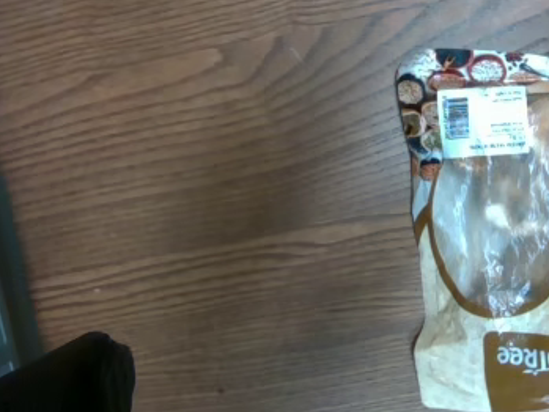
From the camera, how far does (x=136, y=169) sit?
345 millimetres

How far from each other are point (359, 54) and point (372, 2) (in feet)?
0.106

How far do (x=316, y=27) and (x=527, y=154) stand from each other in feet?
0.486

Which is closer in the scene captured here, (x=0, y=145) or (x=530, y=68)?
(x=530, y=68)

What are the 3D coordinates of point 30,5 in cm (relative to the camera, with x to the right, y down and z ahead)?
(-15.1, -12.7, 34.6)

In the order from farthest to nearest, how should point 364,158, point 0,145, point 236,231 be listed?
point 0,145 → point 236,231 → point 364,158

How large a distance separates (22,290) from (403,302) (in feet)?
0.808

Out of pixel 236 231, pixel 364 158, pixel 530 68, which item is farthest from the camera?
pixel 236 231

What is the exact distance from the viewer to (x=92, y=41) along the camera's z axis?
13.43 inches

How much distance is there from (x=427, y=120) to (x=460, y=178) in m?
0.039

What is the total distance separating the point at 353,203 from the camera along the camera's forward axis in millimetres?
320

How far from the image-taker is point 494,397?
0.946 ft

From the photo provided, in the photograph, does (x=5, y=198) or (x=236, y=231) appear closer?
(x=236, y=231)

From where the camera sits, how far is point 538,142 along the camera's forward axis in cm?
25.5

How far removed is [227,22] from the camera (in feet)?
1.057

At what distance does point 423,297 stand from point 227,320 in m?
0.128

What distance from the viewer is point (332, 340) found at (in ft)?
1.093

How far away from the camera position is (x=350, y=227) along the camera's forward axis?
322mm

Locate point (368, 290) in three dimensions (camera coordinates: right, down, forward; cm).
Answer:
(6.1, 5.4, 32.4)

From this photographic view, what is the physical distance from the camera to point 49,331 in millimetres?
371

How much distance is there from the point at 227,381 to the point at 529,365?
19.1 centimetres

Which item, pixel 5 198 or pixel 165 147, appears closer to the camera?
pixel 165 147

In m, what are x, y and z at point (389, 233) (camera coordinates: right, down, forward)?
(0.073, 0.017, 0.317)
